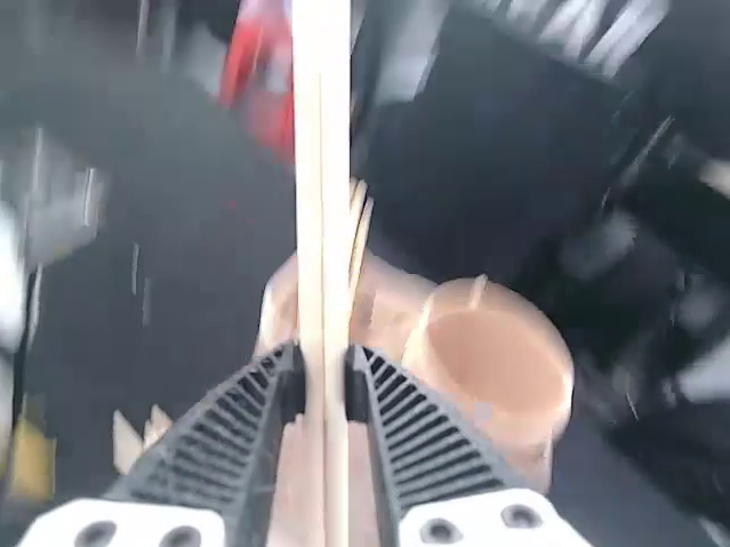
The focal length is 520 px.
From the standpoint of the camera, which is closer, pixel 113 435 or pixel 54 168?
pixel 113 435

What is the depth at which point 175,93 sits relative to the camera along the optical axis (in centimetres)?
59.1

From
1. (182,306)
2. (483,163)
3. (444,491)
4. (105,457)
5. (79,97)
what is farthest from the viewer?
(483,163)

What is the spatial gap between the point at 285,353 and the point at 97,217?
0.383m

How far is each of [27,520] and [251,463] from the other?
0.273 m

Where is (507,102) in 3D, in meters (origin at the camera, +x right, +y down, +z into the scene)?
(0.207, -0.249, 0.754)

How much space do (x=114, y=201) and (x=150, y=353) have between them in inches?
6.32

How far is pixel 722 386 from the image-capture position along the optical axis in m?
1.012

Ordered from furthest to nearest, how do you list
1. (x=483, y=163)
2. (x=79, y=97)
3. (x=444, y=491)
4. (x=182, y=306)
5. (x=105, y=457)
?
(x=483, y=163)
(x=79, y=97)
(x=182, y=306)
(x=105, y=457)
(x=444, y=491)

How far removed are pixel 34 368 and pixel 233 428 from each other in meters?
0.308

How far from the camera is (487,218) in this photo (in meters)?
0.851

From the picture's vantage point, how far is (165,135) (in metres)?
0.533

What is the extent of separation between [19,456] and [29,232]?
0.183 meters

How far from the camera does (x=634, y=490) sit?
1.383ft

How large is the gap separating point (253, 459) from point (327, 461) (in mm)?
46

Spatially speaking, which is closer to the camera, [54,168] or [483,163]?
[54,168]

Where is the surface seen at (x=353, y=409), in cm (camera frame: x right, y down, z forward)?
(-0.3, 3.2, 12.1)

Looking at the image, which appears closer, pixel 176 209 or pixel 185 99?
pixel 176 209

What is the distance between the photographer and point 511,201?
2.766 feet

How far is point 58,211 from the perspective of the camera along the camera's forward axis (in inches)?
16.68

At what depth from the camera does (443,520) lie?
74 millimetres

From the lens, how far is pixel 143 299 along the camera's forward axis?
15.39 inches

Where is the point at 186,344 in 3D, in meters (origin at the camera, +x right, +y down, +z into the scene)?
(-0.130, 0.052, 0.378)
